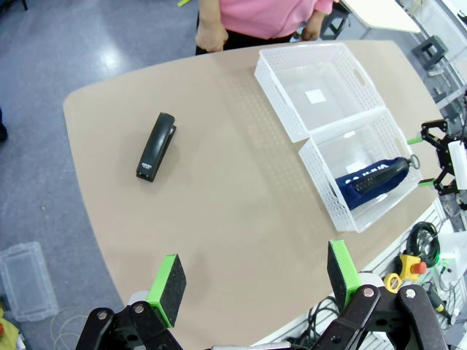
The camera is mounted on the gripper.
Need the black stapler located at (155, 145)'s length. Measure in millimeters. 120 mm.
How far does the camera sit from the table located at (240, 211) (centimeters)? Looks like 49.0 cm.
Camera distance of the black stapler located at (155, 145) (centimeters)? Around 43.1 cm.
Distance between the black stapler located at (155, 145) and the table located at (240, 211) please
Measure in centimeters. approx 19.5 cm
